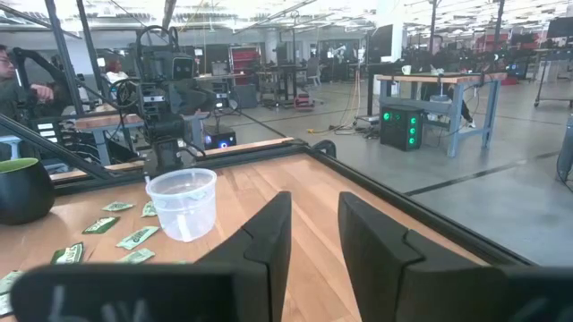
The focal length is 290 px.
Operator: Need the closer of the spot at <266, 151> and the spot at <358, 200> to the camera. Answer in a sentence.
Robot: Depth-wise, of the spot at <266, 151> and the spot at <358, 200>, the nearer is the spot at <358, 200>.
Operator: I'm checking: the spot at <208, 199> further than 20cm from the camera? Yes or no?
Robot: Yes.
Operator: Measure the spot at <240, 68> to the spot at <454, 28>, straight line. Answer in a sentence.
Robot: The estimated distance from the spot at <454, 28> to the spot at <240, 68> is 332cm.
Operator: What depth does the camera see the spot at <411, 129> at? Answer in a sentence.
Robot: The camera is separated from the spot at <411, 129> by 328cm.
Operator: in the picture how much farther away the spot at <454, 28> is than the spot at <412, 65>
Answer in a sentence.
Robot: The depth gap between the spot at <412, 65> and the farther spot at <454, 28> is 88cm.
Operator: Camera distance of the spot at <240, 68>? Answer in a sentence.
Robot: The spot at <240, 68> is at a depth of 503cm.
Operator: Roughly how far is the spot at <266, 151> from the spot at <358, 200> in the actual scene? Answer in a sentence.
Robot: The spot at <266, 151> and the spot at <358, 200> are 71cm apart.
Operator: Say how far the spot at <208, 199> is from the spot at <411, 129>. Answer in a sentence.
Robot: A straight line from the spot at <208, 199> to the spot at <411, 129> would be 326cm long.
